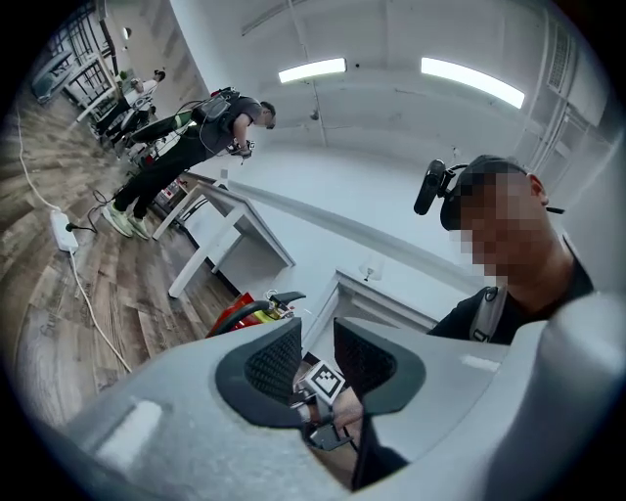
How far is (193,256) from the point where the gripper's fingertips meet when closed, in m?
0.935

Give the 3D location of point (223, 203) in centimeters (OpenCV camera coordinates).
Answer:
(-68.3, -33.0, 98.3)

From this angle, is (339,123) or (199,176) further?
(199,176)

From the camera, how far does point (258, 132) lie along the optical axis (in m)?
2.903

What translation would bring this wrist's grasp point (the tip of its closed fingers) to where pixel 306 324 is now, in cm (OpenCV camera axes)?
(-5.6, 40.5, 70.6)

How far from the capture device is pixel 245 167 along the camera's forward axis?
2.924 m

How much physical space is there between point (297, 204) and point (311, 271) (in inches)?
38.89

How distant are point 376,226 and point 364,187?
0.670m

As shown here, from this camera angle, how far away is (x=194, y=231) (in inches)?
95.01

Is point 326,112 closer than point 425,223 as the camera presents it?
No

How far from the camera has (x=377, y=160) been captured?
2125 mm

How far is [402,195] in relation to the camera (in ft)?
5.484

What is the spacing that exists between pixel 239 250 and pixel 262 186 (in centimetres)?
118.9

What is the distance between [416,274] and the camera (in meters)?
1.305

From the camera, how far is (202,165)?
403.0 centimetres

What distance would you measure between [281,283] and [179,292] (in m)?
1.005

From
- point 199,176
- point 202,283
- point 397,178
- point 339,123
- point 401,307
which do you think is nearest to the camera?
point 401,307

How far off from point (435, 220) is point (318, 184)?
160.8cm

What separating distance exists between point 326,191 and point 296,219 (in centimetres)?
56.3

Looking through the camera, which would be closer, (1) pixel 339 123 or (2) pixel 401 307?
(2) pixel 401 307

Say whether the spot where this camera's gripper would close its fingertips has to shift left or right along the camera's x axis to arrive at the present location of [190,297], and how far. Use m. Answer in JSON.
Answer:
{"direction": "left", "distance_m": 0.859}

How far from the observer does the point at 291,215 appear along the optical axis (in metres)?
2.040

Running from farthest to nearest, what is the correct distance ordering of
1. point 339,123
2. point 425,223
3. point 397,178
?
point 339,123 > point 397,178 > point 425,223

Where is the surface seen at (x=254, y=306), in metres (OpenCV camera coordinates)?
(-0.079, 0.079, 0.180)

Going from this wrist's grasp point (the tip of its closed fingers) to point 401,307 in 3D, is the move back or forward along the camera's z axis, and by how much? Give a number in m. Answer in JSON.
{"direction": "forward", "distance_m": 0.618}

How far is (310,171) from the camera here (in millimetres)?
2275

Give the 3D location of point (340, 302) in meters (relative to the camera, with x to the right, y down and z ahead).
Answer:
(0.243, 0.522, 1.323)
